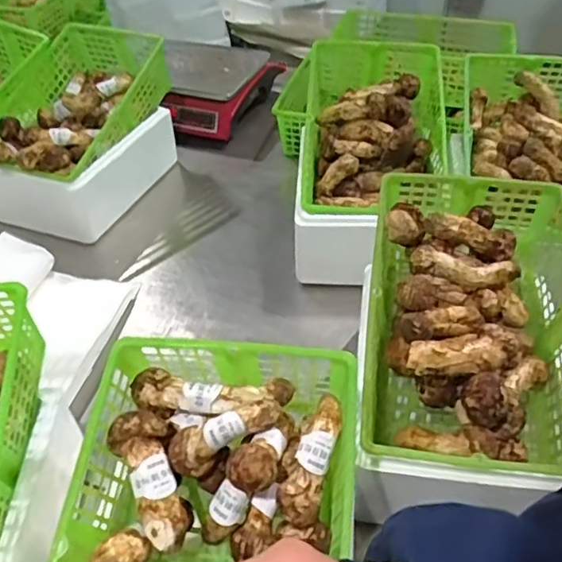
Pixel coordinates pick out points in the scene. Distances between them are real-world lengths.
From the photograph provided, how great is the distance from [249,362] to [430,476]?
0.200 m

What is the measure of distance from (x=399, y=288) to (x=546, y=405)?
206mm

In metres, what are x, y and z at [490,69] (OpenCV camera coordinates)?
(0.326, -0.328, 0.899)

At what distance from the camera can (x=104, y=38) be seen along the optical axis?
1.073 metres

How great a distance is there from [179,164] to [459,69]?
541 mm

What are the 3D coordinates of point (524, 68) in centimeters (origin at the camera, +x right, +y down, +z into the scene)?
(37.3, -32.5, 88.5)

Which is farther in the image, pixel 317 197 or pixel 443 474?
pixel 317 197

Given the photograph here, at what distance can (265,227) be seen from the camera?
100.9 cm

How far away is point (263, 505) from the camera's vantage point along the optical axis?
0.500 meters

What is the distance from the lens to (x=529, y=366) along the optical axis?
23.14 inches

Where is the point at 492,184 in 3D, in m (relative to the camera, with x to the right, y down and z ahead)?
(0.245, -0.112, 0.672)

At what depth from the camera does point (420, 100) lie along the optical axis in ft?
3.287

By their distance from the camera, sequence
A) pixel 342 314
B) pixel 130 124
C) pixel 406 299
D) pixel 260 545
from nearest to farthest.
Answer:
pixel 260 545, pixel 406 299, pixel 342 314, pixel 130 124

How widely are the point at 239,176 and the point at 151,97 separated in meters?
0.208

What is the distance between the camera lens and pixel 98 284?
2.999 ft

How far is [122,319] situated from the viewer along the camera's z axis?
874 millimetres

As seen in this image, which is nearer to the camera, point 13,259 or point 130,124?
point 13,259

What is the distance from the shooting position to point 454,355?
1.862ft

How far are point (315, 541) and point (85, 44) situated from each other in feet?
3.193

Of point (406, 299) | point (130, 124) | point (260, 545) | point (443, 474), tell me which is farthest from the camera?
point (130, 124)

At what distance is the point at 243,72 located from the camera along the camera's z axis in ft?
3.793

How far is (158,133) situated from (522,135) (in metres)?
0.630

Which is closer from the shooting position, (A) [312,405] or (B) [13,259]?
(A) [312,405]
